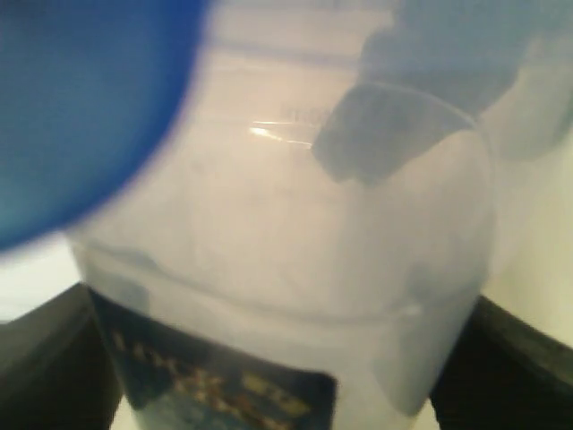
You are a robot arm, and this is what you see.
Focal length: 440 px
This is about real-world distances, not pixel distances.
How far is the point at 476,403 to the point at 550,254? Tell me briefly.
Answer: Around 182 millimeters, point to point.
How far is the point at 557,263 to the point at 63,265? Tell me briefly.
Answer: Around 256 millimeters, point to point.
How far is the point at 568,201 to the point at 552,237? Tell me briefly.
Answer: Around 43 millimeters, point to point.
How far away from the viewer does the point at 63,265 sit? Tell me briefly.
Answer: Depth: 224 millimeters.
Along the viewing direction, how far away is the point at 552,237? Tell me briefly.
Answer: Maybe 252 millimeters.
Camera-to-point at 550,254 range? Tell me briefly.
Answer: About 241 millimeters from the camera.
